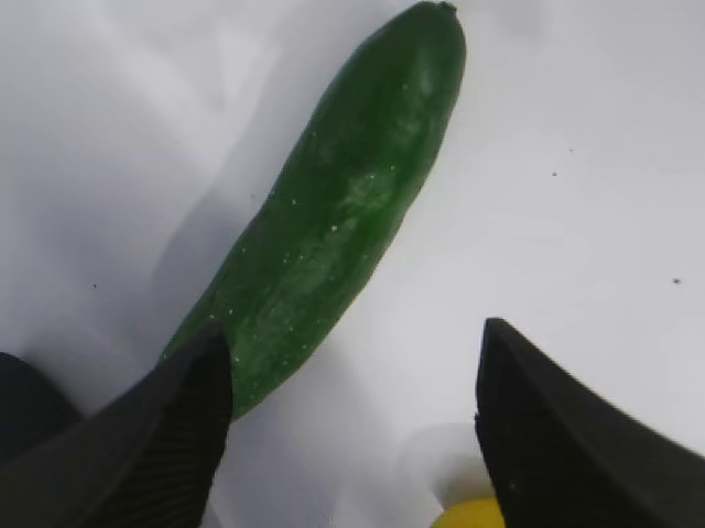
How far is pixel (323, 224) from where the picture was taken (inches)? It's about 5.9 in away.
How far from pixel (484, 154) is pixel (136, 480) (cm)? I get 13.1 cm.
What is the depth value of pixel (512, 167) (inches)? Maybe 6.5 in.
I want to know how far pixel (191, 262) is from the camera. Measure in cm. Close to 21.6 cm.
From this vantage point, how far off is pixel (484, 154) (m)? Maybe 0.167 m.
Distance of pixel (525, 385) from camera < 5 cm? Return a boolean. false
